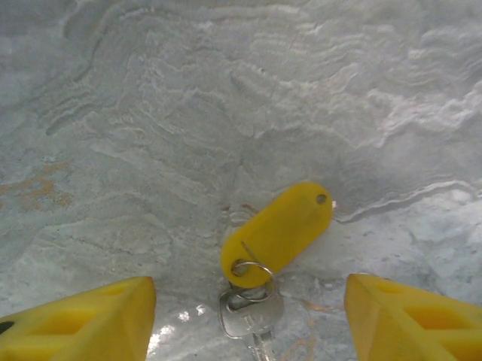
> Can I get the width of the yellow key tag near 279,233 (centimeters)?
2.2cm
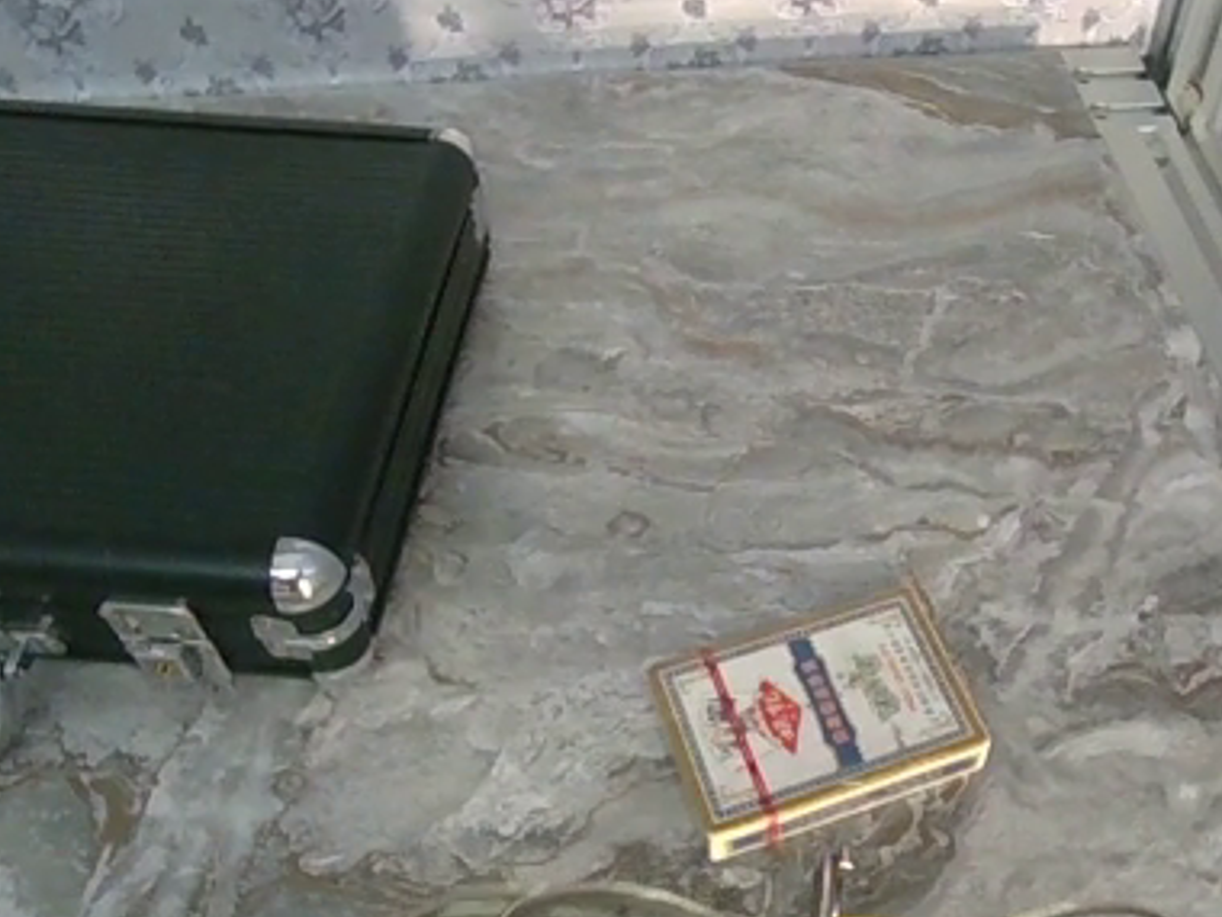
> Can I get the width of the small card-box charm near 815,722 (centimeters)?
6.2cm
